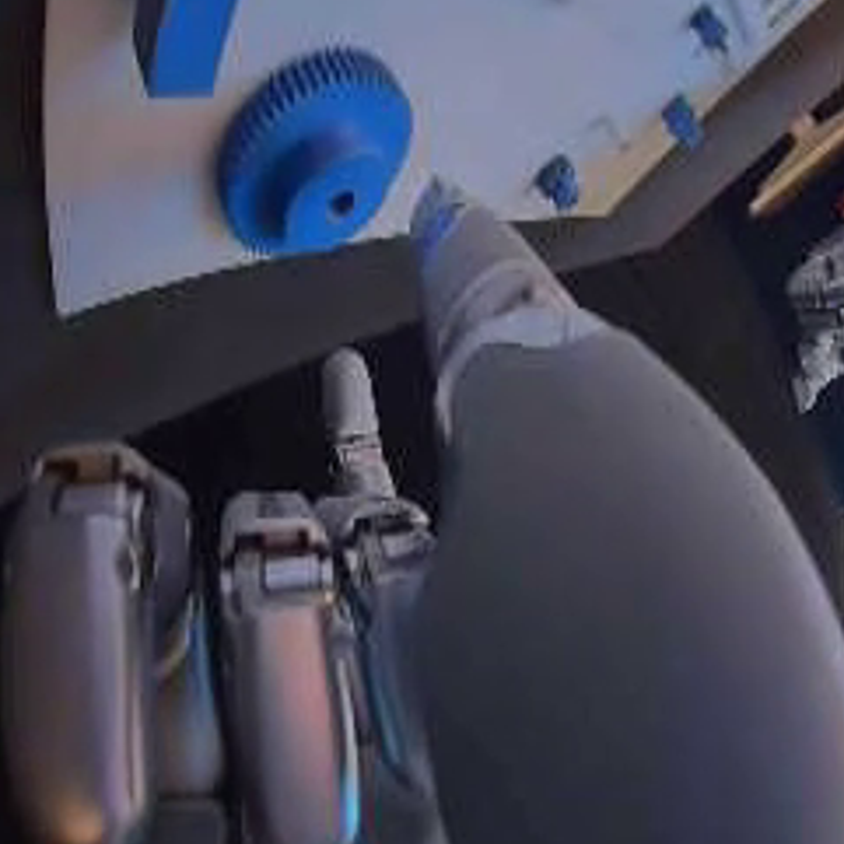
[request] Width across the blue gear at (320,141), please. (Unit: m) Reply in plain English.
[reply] The blue gear at (320,141) has a width of 0.056 m.
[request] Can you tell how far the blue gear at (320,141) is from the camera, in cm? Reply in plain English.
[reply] The distance from the camera to the blue gear at (320,141) is 11.1 cm.
